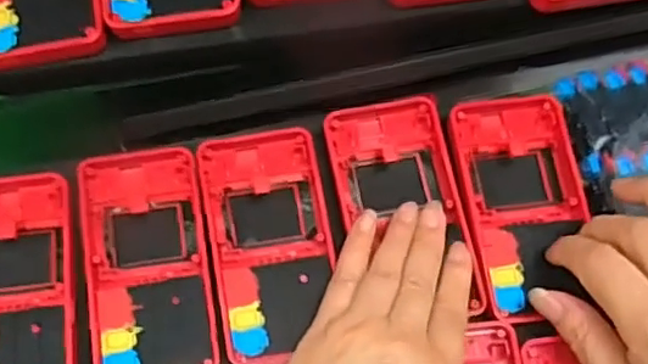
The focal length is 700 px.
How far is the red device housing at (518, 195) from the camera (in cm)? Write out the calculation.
Edges: (477, 101), (531, 320)
Physical size ≈ 12.1 cm
Size in the image = √((531 − 477)² + (320 − 101)²) = 226 px
Distance = focal length × physical size ÷ size in the image = 700 × 12.1 ÷ 226 = 37.5 cm
